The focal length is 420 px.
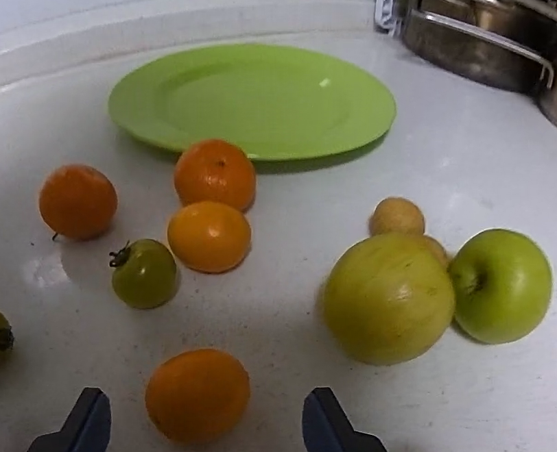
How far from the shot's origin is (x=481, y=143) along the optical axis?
322 mm

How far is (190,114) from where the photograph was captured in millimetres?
306

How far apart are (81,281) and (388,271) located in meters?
0.138

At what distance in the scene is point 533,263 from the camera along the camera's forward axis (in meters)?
0.151

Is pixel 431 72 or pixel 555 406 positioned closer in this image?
pixel 555 406

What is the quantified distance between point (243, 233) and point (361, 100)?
0.623 ft

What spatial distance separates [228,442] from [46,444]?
7.6 centimetres

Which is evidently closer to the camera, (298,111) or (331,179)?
(331,179)

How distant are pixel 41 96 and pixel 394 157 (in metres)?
0.326

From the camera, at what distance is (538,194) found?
276 mm

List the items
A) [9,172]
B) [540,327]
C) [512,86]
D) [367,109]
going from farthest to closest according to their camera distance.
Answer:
1. [512,86]
2. [367,109]
3. [9,172]
4. [540,327]

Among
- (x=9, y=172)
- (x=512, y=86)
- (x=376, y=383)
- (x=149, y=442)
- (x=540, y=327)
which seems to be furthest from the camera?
(x=512, y=86)

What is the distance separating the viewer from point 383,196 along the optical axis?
9.83 inches

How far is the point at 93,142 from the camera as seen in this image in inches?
11.21

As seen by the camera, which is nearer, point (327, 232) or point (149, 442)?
point (149, 442)

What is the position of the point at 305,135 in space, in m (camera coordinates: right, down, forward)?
(0.019, -0.061, 0.282)

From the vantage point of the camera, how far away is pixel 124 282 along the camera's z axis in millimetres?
164

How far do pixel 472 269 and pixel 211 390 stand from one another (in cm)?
11.5

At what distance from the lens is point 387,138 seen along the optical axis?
30.6 centimetres

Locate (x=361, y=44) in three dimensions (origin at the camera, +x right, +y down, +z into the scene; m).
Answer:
(0.110, -0.229, 0.496)

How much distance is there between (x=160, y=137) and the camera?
0.839ft

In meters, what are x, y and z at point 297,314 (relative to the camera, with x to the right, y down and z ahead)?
(0.009, 0.038, 0.180)

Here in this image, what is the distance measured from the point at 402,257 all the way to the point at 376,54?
0.399 metres
